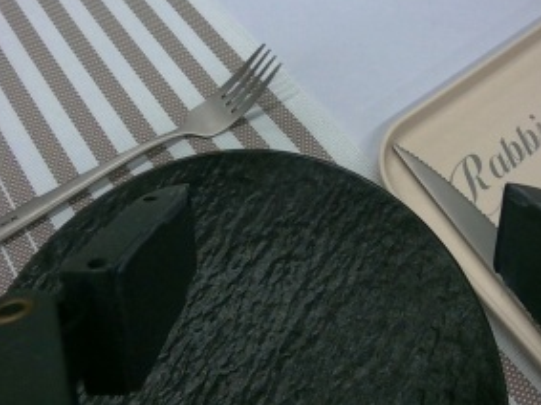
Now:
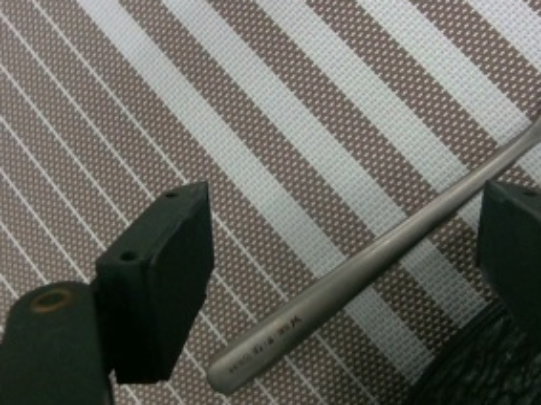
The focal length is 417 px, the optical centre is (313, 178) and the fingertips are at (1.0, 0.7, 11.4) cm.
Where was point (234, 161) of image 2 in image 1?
[4, 118]
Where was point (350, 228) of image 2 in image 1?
[64, 167]
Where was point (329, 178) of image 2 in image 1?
[59, 137]
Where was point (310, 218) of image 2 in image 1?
[42, 158]
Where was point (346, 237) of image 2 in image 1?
[61, 172]
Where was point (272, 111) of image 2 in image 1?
[36, 96]
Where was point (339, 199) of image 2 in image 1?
[62, 149]
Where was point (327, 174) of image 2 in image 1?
[59, 135]
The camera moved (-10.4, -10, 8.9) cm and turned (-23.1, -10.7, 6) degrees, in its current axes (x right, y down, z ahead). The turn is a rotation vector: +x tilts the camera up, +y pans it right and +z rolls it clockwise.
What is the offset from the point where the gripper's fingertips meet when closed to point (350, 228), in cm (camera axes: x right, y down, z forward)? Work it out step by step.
Match in image 1: (64, 167)
Lens distortion: small
With the camera's turn undone = (64, 167) rotated by (23.1, 10.7, -6) degrees = (137, 20)
Disparity in x = 137 - 350 = -213 px
Pixels from centre = 137 - 313 = -176 px
Depth = (focal length × move right - pixels from centre × move ahead) / disparity = (417 × (-10.4) - (-176) × 8.9) / (-213) = (-4336.8 - (-1566.4)) / (-213) = -2770.4 / (-213) = 13.0 cm
Right of the camera = (x - centre x) × depth / focal length = (350 - 313) × 13.0 / 417 = 1.2 cm
Down from the camera = (y - centre y) × depth / focal length = (228 - 178) × 13.0 / 417 = 1.6 cm
Offset = (right, down, depth) - fingertips = (1.2, 1.6, 13.0) - (1.0, 0.7, 11.4) = (0.2, 0.9, 1.6) cm
Would the fingertips close on that exact spot? maybe
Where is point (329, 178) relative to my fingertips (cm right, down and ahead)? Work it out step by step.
Match in image 1: (59, 137)
Lens distortion: small
With the camera's turn undone = (59, 137) rotated by (23.1, 10.7, -6) degrees = (123, -12)
Disparity in x = 123 - 329 = -206 px
Pixels from centre = 123 - 313 = -190 px
Depth = (focal length × move right - pixels from centre × move ahead) / disparity = (417 × (-10.4) - (-190) × 8.9) / (-206) = (-4336.8 - (-1691)) / (-206) = -2645.8 / (-206) = 12.8 cm
Right of the camera = (x - centre x) × depth / focal length = (329 - 313) × 12.8 / 417 = 0.5 cm
Down from the camera = (y - centre y) × depth / focal length = (178 - 178) × 12.8 / 417 = 0.0 cm
Offset = (right, down, depth) - fingertips = (0.5, 0.0, 12.8) - (1.0, 0.7, 11.4) = (-0.5, -0.7, 1.4) cm
Would the fingertips close on that exact spot? no
